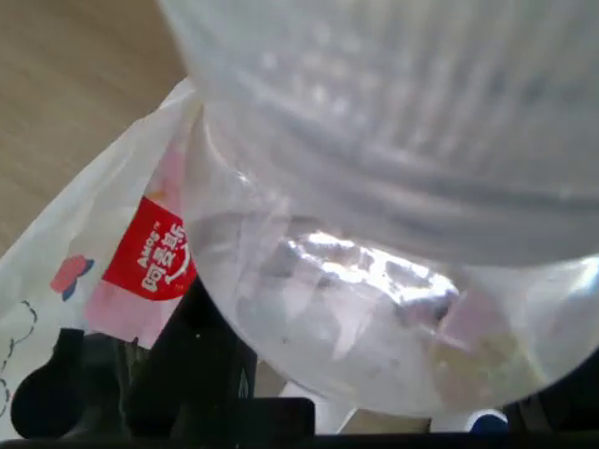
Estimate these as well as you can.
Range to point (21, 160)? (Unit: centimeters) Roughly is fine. 33cm
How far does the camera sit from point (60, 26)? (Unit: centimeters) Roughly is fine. 38cm
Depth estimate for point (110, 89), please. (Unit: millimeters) 358mm
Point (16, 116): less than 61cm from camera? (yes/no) yes
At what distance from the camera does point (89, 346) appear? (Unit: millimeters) 215mm
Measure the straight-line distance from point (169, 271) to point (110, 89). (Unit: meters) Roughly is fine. 0.25m
